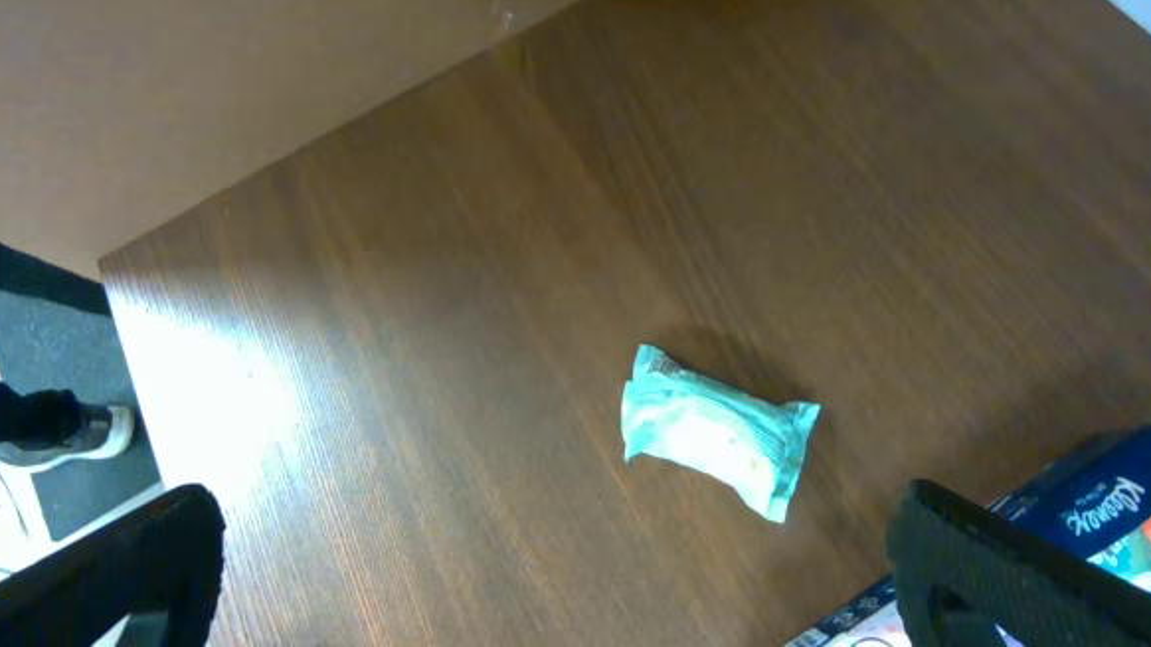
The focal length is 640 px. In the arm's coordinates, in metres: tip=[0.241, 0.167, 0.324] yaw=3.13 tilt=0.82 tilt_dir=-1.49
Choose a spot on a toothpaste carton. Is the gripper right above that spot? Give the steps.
Toothpaste carton: pixel (1118, 501)
Where the gripper would land: (629, 530)
Gap right in the picture ≈ 0.257 m
Gap up in the picture ≈ 0.016 m
Picture right, in the arm's axes = (cos(yaw), sin(yaw)) = (cos(3.13), sin(3.13)) = (-1.000, 0.012)
Picture up, in the arm's axes = (-sin(yaw), cos(yaw)) = (-0.012, -1.000)
Move = gap right × picture right + gap up × picture up = 0.257 × (-1.000, 0.012) + 0.016 × (-0.012, -1.000) = (-0.257, -0.013) m
New position = tip + move = (0.241, 0.167) + (-0.257, -0.013) = (-0.016, 0.154) m
Distance to move = √((-0.257)² + (-0.013)²) = 0.257 m
Lined up (within 0.02 m)? 0.257 ≥ 0.02, so no
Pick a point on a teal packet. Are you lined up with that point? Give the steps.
Teal packet: pixel (701, 426)
Where the gripper would land: (629, 530)
Gap right in the picture ≈ 0.045 m
Gap up in the picture ≈ 0.061 m
Picture right, in the arm's axes = (cos(yaw), sin(yaw)) = (cos(3.13), sin(3.13)) = (-1.000, 0.012)
Picture up, in the arm's axes = (-sin(yaw), cos(yaw)) = (-0.012, -1.000)
Move = gap right × picture right + gap up × picture up = 0.045 × (-1.000, 0.012) + 0.061 × (-0.012, -1.000) = (-0.046, -0.060) m
New position = tip + move = (0.241, 0.167) + (-0.046, -0.060) = (0.195, 0.107) m
Distance to move = √((-0.046)² + (-0.060)²) = 0.076 m
Lined up (within 0.02 m)? 0.076 ≥ 0.02, so no
